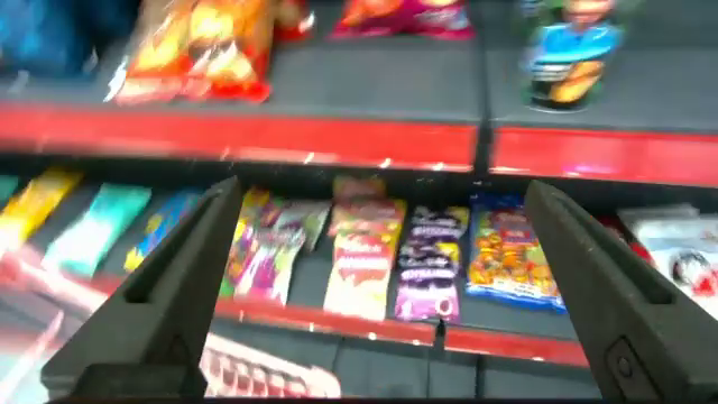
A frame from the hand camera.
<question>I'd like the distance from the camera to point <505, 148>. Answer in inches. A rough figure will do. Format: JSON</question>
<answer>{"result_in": 12}</answer>
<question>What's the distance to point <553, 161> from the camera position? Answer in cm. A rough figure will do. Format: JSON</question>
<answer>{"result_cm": 31}</answer>
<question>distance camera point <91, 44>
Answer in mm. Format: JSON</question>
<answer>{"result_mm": 450}</answer>
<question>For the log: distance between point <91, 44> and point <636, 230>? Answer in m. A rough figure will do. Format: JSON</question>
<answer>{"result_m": 0.88}</answer>
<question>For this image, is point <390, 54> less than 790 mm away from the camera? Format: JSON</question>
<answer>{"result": true}</answer>
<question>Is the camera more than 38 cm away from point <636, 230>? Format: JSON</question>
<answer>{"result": true}</answer>
